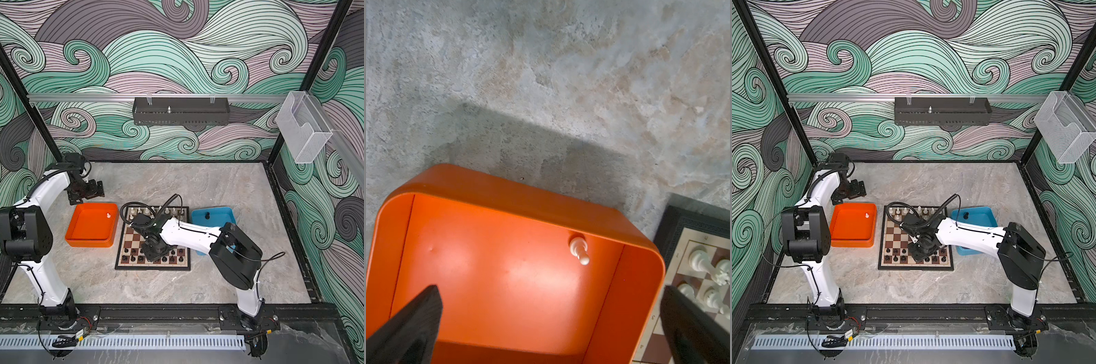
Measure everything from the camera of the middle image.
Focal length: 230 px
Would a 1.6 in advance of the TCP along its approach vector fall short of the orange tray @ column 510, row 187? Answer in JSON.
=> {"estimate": true}
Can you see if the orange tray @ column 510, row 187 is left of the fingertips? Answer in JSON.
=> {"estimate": true}
